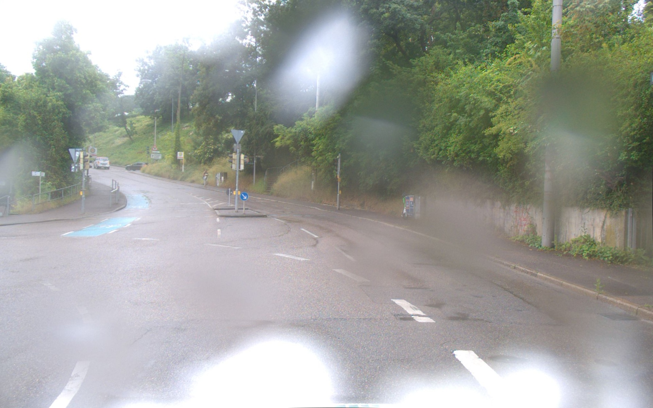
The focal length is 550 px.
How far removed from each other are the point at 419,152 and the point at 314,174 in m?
19.0

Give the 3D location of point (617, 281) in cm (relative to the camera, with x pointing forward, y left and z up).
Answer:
(982, -511, -138)

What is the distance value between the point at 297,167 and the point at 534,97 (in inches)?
1414

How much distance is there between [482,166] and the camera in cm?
1995

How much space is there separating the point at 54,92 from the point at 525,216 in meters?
31.1

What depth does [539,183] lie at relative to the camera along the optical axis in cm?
1704

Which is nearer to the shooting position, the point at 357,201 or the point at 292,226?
the point at 292,226

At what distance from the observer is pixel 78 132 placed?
3678cm

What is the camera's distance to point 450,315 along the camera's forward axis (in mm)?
7480

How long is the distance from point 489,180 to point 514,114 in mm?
4122

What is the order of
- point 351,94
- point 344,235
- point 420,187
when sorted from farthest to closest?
point 351,94, point 420,187, point 344,235

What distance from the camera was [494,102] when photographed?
17.7 meters

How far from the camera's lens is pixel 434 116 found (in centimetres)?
2297

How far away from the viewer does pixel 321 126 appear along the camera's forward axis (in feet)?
111

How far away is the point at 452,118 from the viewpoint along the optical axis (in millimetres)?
20097

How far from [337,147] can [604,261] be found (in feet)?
75.4

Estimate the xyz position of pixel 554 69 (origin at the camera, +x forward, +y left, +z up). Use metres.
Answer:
(15.28, -6.21, 3.49)

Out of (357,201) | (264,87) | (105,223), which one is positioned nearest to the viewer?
(105,223)

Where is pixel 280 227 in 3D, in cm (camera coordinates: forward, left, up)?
(2203, 206, -103)

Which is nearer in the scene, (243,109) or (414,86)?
(414,86)

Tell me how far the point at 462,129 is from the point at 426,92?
479cm

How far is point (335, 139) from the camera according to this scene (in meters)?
39.1

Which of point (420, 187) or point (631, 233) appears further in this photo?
point (420, 187)
